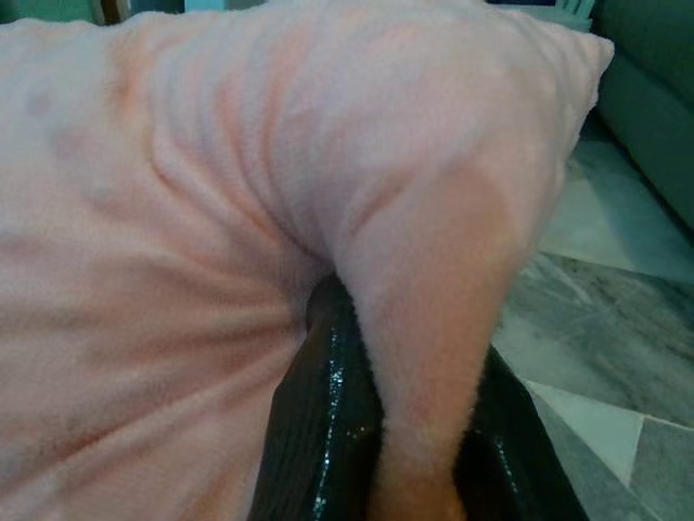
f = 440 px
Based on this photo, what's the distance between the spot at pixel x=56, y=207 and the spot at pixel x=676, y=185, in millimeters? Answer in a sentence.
A straight line from the spot at pixel x=56, y=207 to the spot at pixel x=676, y=185 would be 1038 mm long.
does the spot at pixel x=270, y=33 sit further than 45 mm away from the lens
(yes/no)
yes
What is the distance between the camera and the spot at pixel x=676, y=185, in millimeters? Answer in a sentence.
Measured from the camera, the spot at pixel x=676, y=185 is 852 mm away.
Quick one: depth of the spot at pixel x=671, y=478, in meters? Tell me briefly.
The depth of the spot at pixel x=671, y=478 is 0.516 m.
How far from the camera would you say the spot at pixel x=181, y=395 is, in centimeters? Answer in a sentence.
The range from the camera to the spot at pixel x=181, y=395 is 8.9 cm.
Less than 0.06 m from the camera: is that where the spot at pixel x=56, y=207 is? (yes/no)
no
